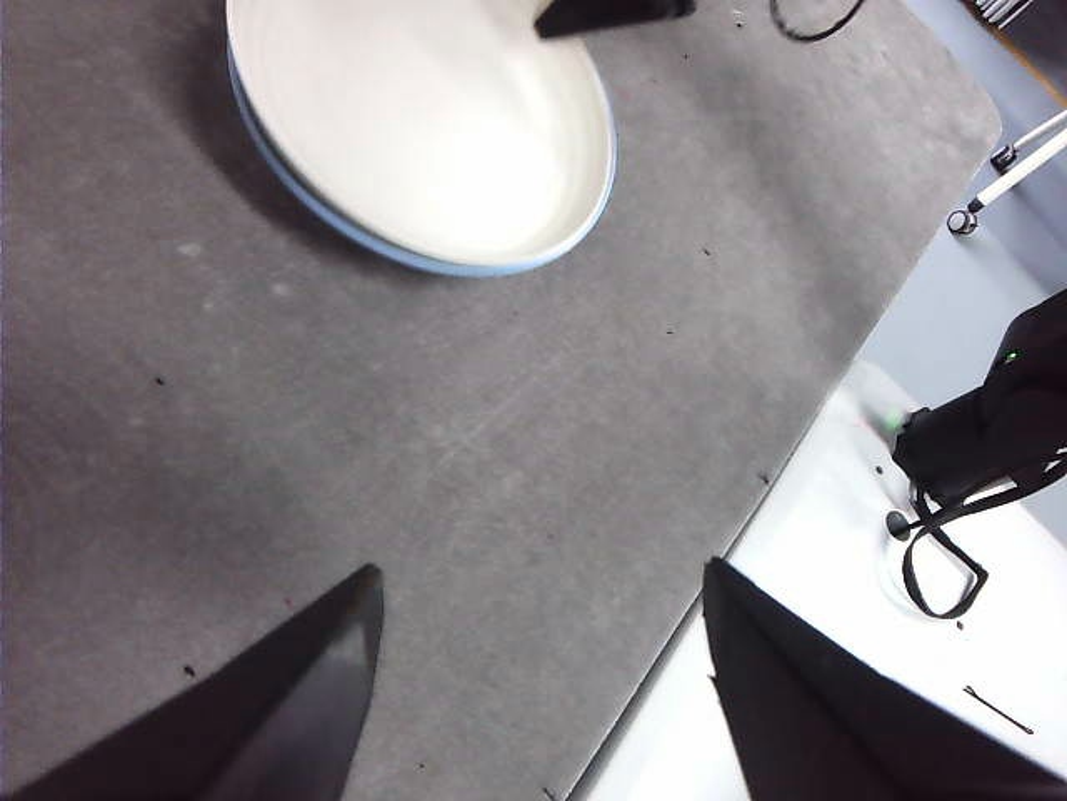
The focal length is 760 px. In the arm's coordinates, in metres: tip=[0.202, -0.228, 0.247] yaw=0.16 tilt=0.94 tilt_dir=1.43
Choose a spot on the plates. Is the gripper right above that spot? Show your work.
Plates: pixel (425, 117)
Going straight down, the gripper lands at: (339, 738)
Offset right in the image: about -0.001 m
Offset up in the image: about 0.316 m
Image right, in the arm's axes = (cos(yaw), sin(yaw)) = (cos(0.16), sin(0.16)) = (0.987, 0.159)
Image up, in the arm's axes = (-sin(yaw), cos(yaw)) = (-0.159, 0.987)
Move = offset right * image right + offset up * image up = -0.001 * (0.987, 0.159) + 0.316 * (-0.159, 0.987) = (-0.051, 0.312) m
Goal = tip + move = (0.202, -0.228) + (-0.051, 0.312) = (0.151, 0.084) m
Length of the move = sqrt((-0.051)^2 + 0.312^2) = 0.316 m
Lined up (within 0.02 m)? 0.316 >= 0.02, so no
